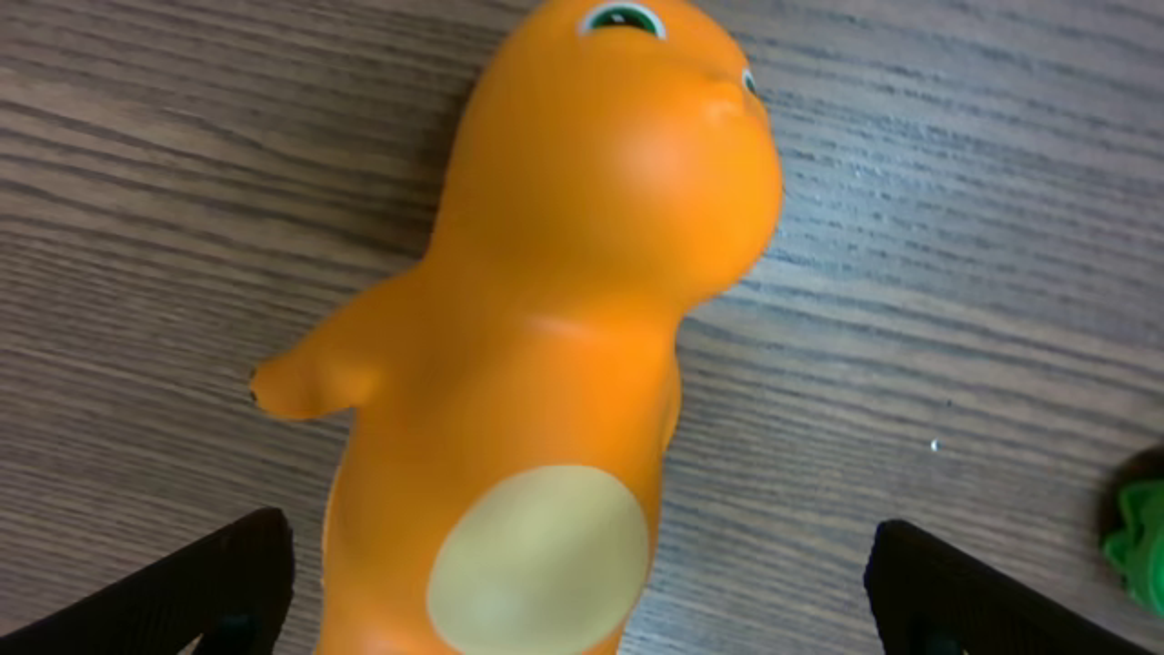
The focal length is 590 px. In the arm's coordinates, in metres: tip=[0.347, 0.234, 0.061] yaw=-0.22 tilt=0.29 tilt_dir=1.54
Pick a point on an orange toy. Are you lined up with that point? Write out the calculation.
Orange toy: at (499, 355)
Going straight down, the gripper lands at: (577, 538)
Gap right in the picture ≈ -0.014 m
Gap up in the picture ≈ 0.029 m
Picture right, in the arm's axes = (cos(yaw), sin(yaw)) = (cos(-0.22), sin(-0.22)) = (0.976, -0.218)
Picture up, in the arm's axes = (-sin(yaw), cos(yaw)) = (0.218, 0.976)
Move = gap right × picture right + gap up × picture up = -0.014 × (0.976, -0.218) + 0.029 × (0.218, 0.976) = (-0.007, 0.031) m
Target = tip + move = (0.347, 0.234) + (-0.007, 0.031) = (0.340, 0.265) m
Distance to move = √((-0.007)² + 0.031²) = 0.032 m
Lined up (within 0.02 m)? 0.032 ≥ 0.02, so no
